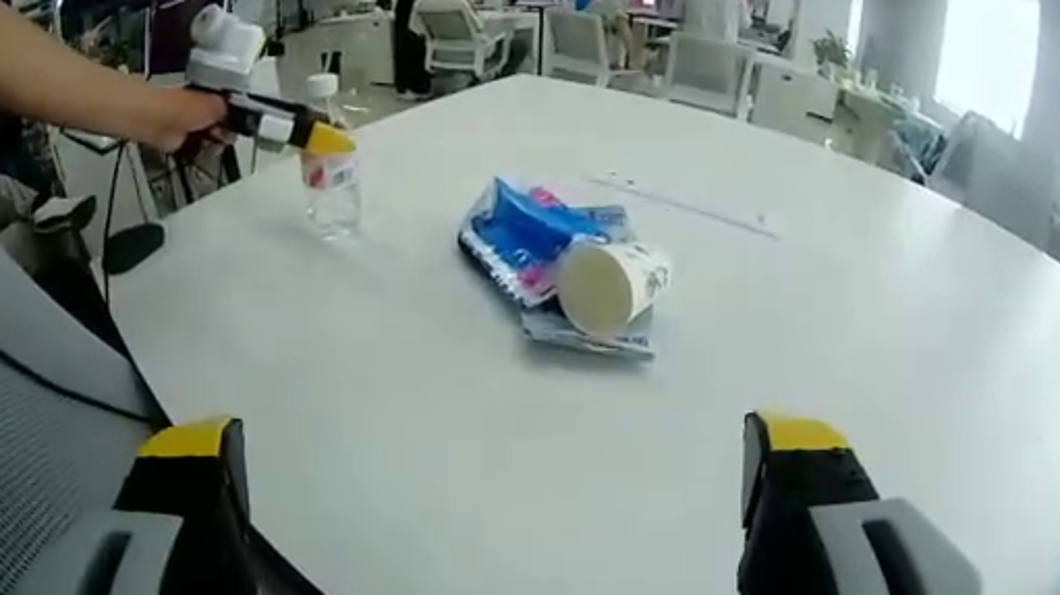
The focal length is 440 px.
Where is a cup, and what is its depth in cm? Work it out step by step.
Pixel: (610, 285)
Endpoints: (611, 337), (615, 246)
Span in pixels = sqrt((615 - 611)^2 + (337 - 246)^2) = 91 px
Physical span ≈ 6.8 cm
Distance = focal length * physical span / span in pixels = 440 * 6.8 / 91 = 32.9 cm
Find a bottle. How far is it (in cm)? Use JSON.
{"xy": [328, 173], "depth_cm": 41.7}
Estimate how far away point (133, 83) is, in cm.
27.3
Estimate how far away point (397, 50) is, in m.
3.65
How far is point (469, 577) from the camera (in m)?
0.19
